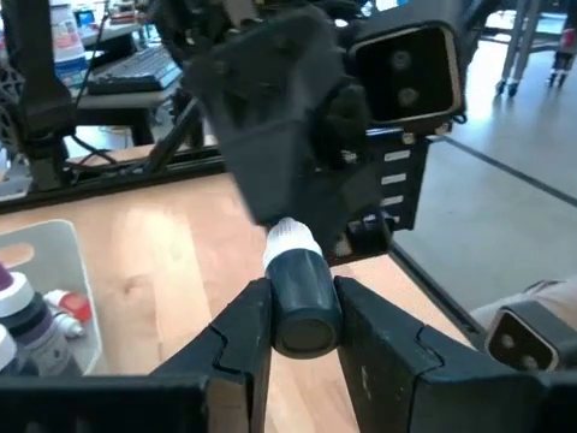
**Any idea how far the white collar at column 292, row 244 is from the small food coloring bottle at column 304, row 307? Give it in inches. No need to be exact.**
1

